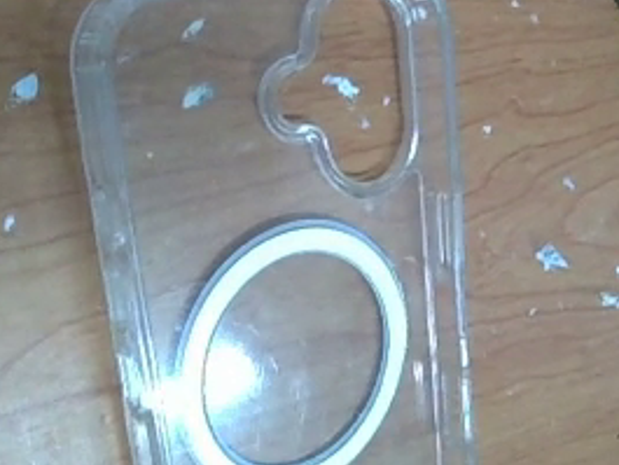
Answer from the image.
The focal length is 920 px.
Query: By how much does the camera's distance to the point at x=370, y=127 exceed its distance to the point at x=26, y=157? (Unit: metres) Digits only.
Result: 0.042
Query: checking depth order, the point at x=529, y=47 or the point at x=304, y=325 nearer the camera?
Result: point at x=304, y=325
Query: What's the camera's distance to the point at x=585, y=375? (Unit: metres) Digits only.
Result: 0.246
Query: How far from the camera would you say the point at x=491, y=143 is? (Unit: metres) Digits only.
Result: 0.209
